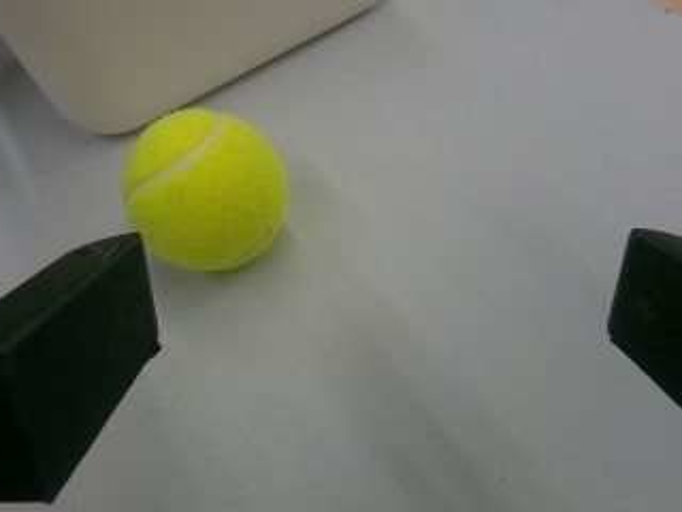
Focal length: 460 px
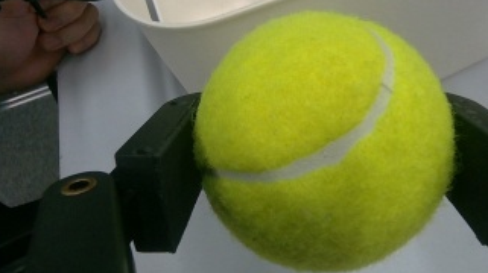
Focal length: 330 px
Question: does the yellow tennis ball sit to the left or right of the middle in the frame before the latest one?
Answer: left

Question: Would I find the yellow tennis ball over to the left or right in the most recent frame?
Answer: right

